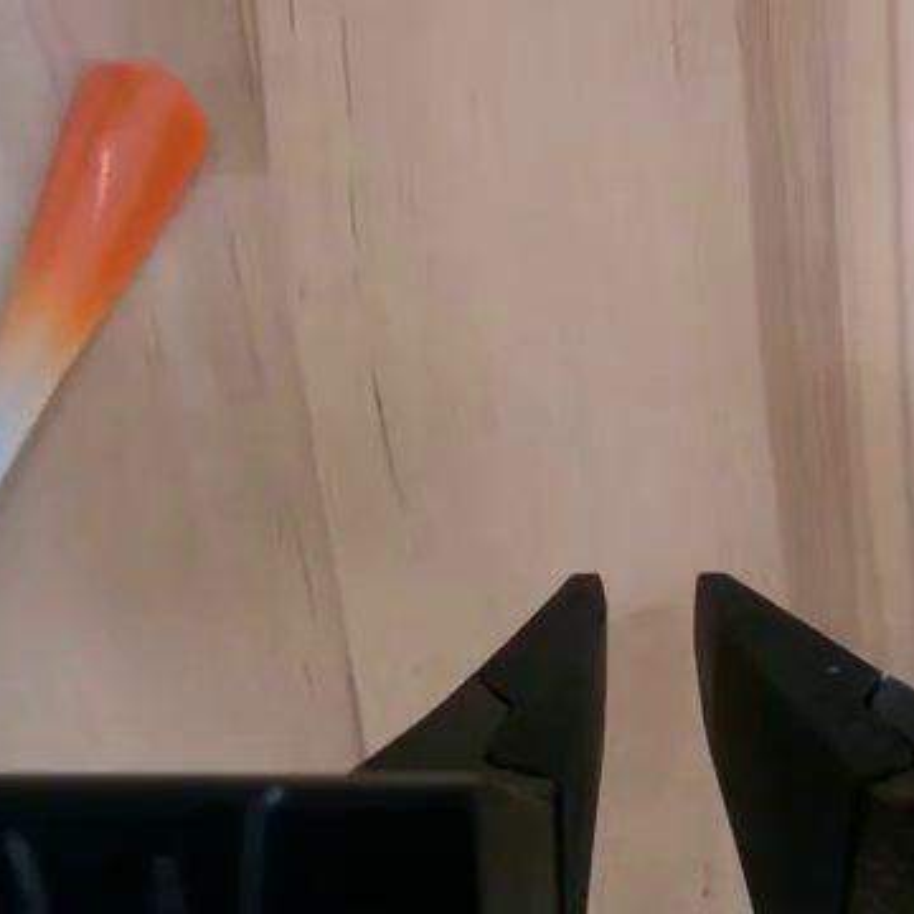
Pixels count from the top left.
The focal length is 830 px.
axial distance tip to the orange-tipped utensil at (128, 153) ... 5.2 centimetres
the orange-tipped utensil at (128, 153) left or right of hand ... Left
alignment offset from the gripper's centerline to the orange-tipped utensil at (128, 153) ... Left 8.8 centimetres; up 5.6 centimetres
